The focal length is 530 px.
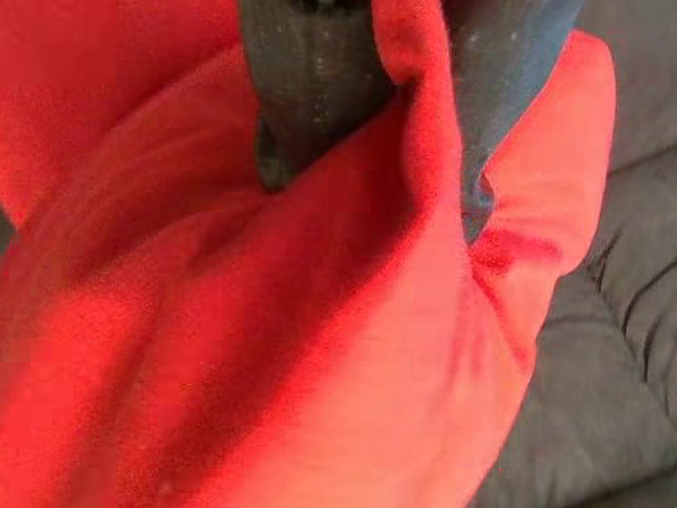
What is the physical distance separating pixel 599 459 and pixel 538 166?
549mm

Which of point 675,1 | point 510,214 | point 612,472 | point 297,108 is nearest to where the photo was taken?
point 297,108

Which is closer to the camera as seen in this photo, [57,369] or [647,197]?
[57,369]

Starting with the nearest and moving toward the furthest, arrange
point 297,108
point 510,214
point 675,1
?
point 297,108
point 510,214
point 675,1

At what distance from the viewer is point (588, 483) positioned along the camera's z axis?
549 mm

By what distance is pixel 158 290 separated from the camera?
2.93 inches

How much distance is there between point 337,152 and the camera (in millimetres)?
64

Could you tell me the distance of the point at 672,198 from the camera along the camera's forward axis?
2.051ft

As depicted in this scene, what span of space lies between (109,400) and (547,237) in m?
0.099

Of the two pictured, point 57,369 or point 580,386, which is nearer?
point 57,369

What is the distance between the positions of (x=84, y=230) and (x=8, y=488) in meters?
0.043

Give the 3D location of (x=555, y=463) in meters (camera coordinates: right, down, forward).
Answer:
(0.226, 0.219, 0.553)

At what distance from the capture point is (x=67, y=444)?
7.9 centimetres

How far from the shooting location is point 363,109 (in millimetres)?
61

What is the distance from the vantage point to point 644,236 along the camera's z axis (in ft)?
2.050

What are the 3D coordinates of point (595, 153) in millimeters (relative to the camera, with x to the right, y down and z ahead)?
(62, -24, 127)

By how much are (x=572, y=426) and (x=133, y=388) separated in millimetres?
588

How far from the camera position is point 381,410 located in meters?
0.064

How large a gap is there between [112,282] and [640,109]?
0.637 meters

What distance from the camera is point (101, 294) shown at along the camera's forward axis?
0.250ft

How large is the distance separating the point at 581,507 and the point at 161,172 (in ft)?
1.949

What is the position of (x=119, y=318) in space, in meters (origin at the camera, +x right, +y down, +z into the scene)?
(-0.032, 0.009, 0.076)

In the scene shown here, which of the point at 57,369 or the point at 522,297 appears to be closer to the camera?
the point at 57,369
